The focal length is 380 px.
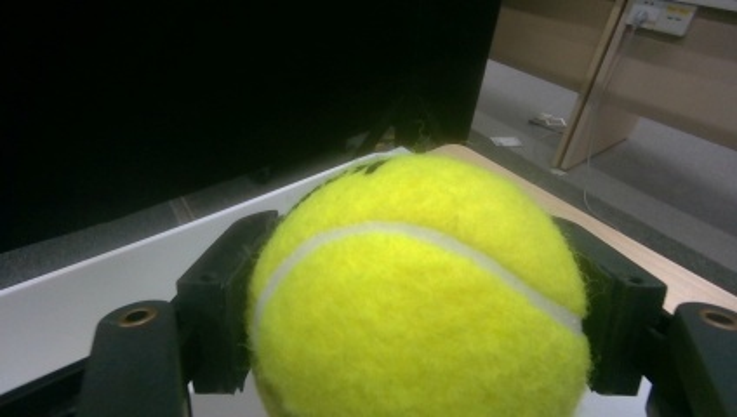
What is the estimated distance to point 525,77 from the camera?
8.022 feet

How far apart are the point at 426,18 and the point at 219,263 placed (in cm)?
134.6

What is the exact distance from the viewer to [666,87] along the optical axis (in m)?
1.259

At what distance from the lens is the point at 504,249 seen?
5.2 centimetres

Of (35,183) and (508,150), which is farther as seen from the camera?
(508,150)

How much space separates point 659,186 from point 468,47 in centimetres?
107.0

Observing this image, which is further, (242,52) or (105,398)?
(242,52)

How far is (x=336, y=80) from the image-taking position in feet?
4.145

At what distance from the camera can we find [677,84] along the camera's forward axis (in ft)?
4.046

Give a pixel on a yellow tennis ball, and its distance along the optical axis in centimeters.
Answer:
(418, 287), 4.9 centimeters

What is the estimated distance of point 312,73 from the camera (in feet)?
3.936

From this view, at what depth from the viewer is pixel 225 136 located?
1163 mm

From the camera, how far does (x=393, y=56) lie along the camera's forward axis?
4.337 feet

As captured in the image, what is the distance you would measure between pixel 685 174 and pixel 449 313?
212.2cm

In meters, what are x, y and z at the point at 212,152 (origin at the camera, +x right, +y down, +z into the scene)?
(-0.482, -0.175, 1.172)

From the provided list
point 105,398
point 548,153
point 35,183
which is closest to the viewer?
point 105,398

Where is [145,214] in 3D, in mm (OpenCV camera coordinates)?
(-815, 24, 1375)

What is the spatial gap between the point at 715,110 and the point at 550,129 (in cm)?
75.1
